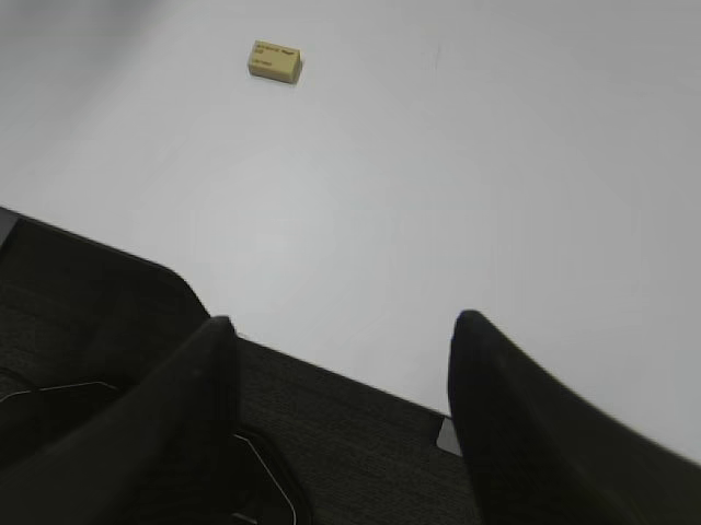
Input: Any idea how wide the eraser is?
Output: 0.022 m
Input: What distance is the eraser from the camera at?
Output: 0.363 m
Input: How long is the eraser in reality?
Output: 0.035 m
